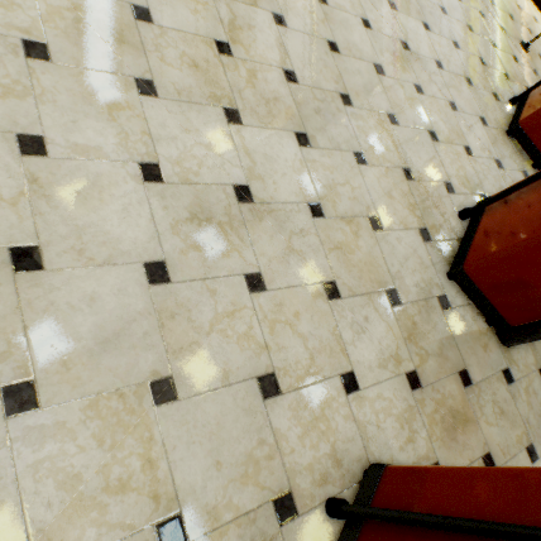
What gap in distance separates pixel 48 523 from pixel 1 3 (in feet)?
6.14

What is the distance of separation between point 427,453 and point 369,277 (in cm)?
90

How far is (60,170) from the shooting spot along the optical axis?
1424 millimetres

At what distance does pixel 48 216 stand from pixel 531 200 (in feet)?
8.55

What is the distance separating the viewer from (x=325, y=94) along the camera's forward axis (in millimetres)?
2636

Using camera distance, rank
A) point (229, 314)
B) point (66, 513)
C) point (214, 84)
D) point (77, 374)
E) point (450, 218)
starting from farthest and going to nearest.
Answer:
point (450, 218), point (214, 84), point (229, 314), point (77, 374), point (66, 513)

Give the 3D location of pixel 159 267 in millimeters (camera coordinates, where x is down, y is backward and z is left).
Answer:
(-8, -1504, 425)

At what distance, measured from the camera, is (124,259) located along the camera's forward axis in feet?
4.69

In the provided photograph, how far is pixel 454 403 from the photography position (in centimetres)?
220

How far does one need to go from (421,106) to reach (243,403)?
2800 millimetres

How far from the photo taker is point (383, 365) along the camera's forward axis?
2001mm

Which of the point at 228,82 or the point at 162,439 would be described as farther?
the point at 228,82

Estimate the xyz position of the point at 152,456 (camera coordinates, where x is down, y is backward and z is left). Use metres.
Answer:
(0.60, -1.22, 0.38)

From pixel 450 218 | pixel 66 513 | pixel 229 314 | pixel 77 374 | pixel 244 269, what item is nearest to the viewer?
pixel 66 513

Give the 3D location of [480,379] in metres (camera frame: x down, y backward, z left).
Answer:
(0.64, -2.42, -1.18)

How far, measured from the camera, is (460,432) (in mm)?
2137

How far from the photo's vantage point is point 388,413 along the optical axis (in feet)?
6.22

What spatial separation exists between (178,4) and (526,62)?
483 cm

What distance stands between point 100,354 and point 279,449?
0.76 m

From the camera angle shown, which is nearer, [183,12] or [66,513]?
[66,513]

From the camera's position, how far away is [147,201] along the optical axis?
1.59 meters

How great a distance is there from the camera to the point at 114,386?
4.05ft

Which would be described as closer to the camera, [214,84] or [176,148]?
[176,148]
